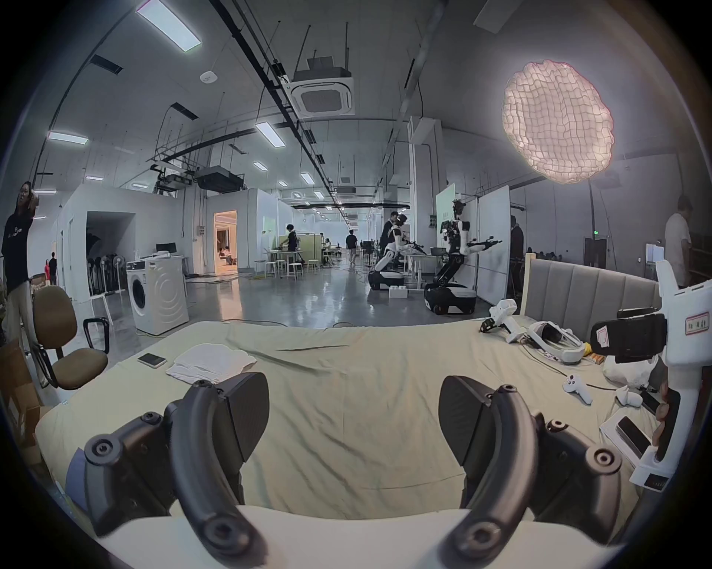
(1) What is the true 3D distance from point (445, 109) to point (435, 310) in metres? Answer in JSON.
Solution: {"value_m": 5.36}
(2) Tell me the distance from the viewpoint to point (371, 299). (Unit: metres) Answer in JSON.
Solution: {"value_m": 3.40}
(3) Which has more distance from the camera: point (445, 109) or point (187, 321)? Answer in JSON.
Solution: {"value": "point (445, 109)"}
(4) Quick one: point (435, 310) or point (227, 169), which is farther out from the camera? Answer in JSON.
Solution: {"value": "point (227, 169)"}
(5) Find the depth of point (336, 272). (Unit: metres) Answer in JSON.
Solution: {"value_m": 5.93}
